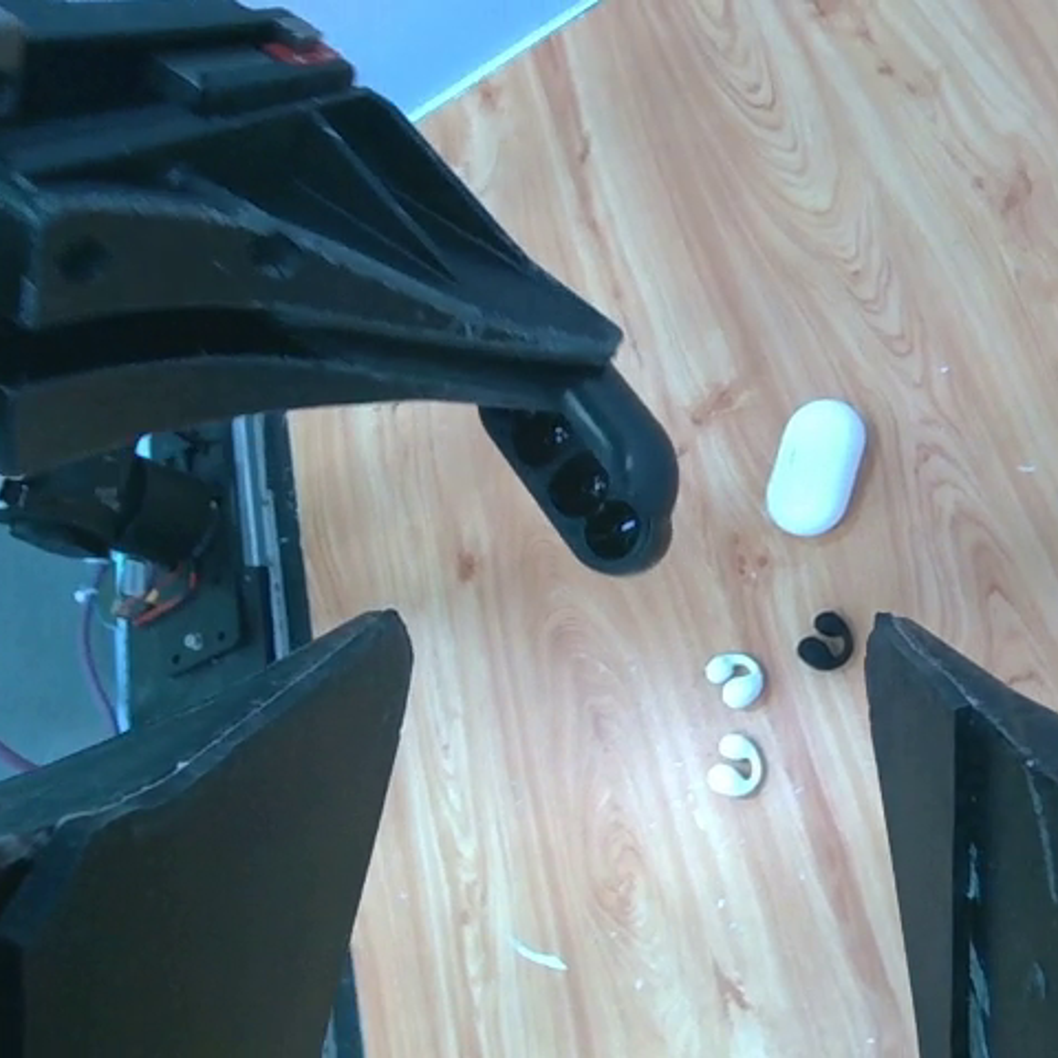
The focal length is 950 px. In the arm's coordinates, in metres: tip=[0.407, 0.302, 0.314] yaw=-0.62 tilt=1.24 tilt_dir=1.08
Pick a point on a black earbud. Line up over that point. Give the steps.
Black earbud: at (825, 655)
Where the gripper would land: (905, 777)
Offset right in the picture ≈ -0.030 m
Offset up in the picture ≈ 0.055 m
Picture right, in the arm's axes = (cos(yaw), sin(yaw)) = (cos(-0.62), sin(-0.62)) = (0.814, -0.581)
Picture up, in the arm's axes = (-sin(yaw), cos(yaw)) = (0.581, 0.814)
Move = offset right × picture right + offset up × picture up = -0.030 × (0.814, -0.581) + 0.055 × (0.581, 0.814) = (0.008, 0.062) m
Goal = tip + move = (0.407, 0.302) + (0.008, 0.062) = (0.415, 0.364) m
Length of the move = √(0.008² + 0.062²) = 0.063 m
Lined up already (within 0.02 m)? 0.063 ≥ 0.02, so no
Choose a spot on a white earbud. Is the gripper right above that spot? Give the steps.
White earbud: at (732, 671)
Where the gripper would land: (905, 777)
Offset right in the picture ≈ -0.077 m
Offset up in the picture ≈ 0.052 m
Picture right, in the arm's axes = (cos(yaw), sin(yaw)) = (cos(-0.62), sin(-0.62)) = (0.814, -0.581)
Picture up, in the arm's axes = (-sin(yaw), cos(yaw)) = (0.581, 0.814)
Move = offset right × picture right + offset up × picture up = -0.077 × (0.814, -0.581) + 0.052 × (0.581, 0.814) = (-0.032, 0.087) m
Goal = tip + move = (0.407, 0.302) + (-0.032, 0.087) = (0.375, 0.389) m
Length of the move = √((-0.032)² + 0.087²) = 0.093 m
Lined up (within 0.02 m)? 0.093 ≥ 0.02, so no
